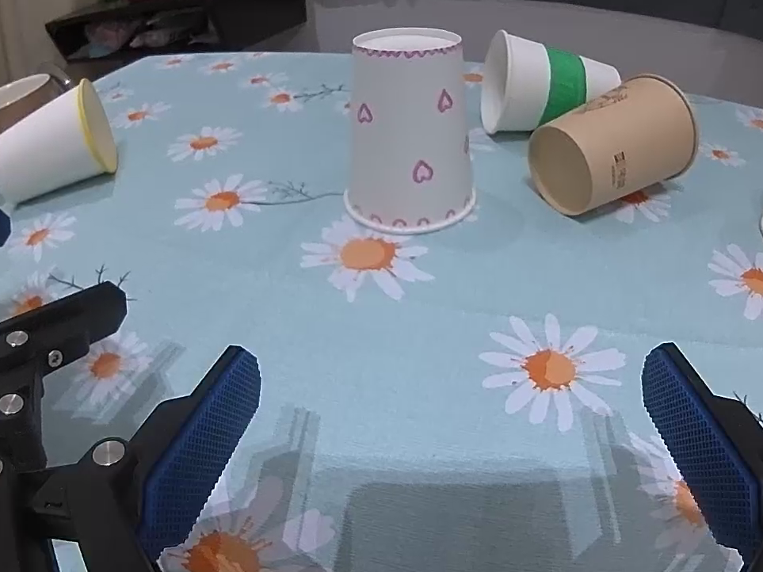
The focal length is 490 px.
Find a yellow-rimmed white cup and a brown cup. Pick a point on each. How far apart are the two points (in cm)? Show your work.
Yellow-rimmed white cup: at (65, 143), depth ≈ 25.1 cm
Brown cup: at (628, 140), depth ≈ 24.2 cm
Difference in the image plane ≈ 35.1 cm
Depth difference = 25.1 - 24.2 = 0.9 cm
Total distance = √(difference in the image plane² + depth difference²) = √(35.1² + 0.9²) = 35.1 cm
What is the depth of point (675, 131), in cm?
25.3
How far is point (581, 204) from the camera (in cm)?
25.1
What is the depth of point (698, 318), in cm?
19.5
